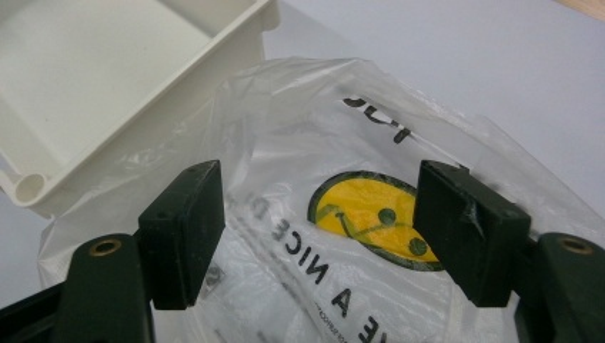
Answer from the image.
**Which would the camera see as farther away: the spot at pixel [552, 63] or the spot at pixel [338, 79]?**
spot at pixel [552, 63]

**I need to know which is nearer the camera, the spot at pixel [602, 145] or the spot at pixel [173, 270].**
spot at pixel [173, 270]

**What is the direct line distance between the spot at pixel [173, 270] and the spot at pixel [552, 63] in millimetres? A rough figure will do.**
305

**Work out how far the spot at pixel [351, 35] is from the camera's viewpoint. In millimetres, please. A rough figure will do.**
274

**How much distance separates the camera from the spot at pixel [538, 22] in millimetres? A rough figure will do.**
259

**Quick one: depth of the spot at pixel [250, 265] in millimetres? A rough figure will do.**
212

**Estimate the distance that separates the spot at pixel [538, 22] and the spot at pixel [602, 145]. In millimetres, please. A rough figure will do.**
116

